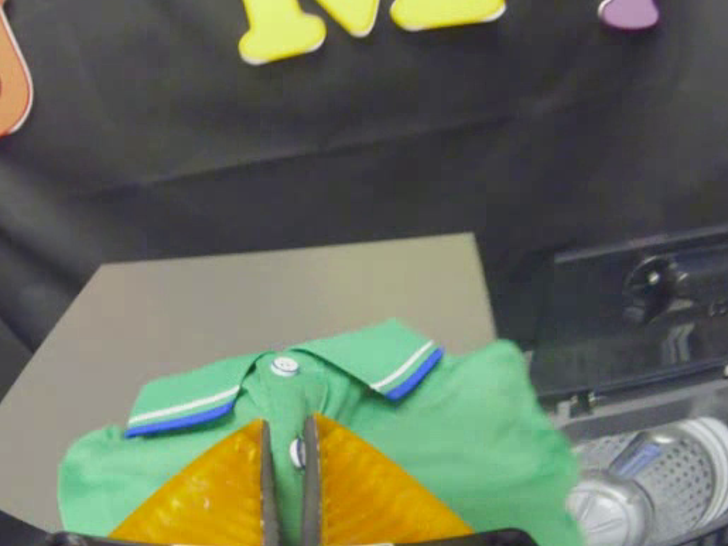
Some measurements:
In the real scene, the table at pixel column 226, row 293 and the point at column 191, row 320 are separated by 0.041 m, point to point.
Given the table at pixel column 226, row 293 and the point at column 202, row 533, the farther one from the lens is the table at pixel column 226, row 293.
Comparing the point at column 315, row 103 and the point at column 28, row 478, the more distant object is the point at column 315, row 103.
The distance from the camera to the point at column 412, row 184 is 0.715 m.
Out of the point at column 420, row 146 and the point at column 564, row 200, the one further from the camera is the point at column 564, row 200.
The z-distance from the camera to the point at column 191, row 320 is 0.343 m.
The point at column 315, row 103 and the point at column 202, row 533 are 0.610 m apart.
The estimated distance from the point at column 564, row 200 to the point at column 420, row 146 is 0.319 m.
